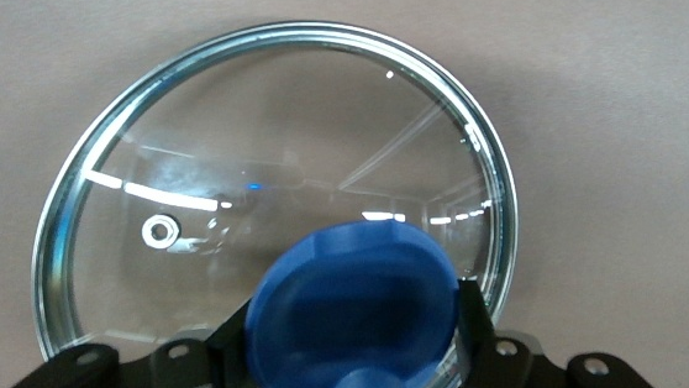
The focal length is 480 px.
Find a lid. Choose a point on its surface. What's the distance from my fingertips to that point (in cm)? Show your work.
Where the fingertips would meet: pixel (369, 321), depth ≈ 16.4 cm
Lid: pixel (275, 134), depth ≈ 18.0 cm
Forward = object depth - fingertip depth = 18.0 - 16.4 = 1.6 cm
Right of the fingertips ≈ -3.6 cm
Down from the fingertips ≈ -6.4 cm
Straight-line distance = √(forward² + right² + down²) = √(1.6² + (-3.6)² + (-6.4)²) = 7.5 cm
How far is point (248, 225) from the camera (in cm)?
18.5
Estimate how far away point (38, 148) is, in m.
0.173
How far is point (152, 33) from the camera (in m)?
0.172
